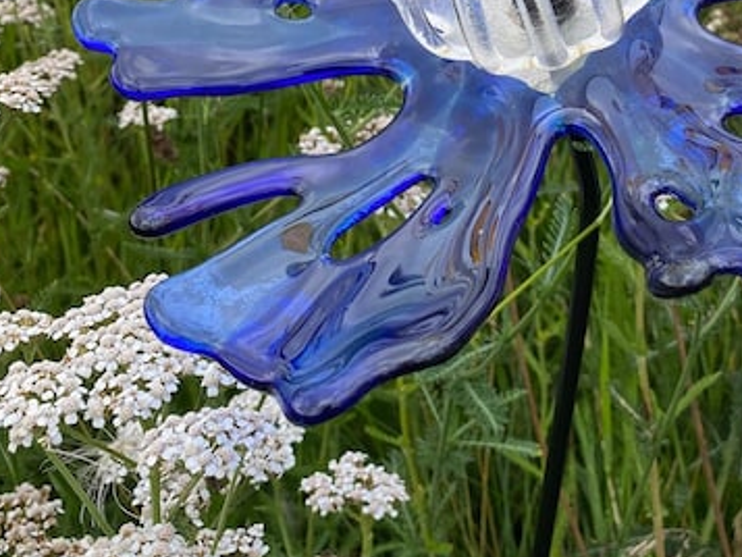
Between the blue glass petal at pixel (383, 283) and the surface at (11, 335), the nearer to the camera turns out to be the blue glass petal at pixel (383, 283).
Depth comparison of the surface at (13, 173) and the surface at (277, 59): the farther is the surface at (13, 173).
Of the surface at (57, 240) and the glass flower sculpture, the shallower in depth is the glass flower sculpture.
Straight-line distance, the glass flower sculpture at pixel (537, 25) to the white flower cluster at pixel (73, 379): 0.193 m.
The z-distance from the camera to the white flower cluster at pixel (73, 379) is 0.732 m.
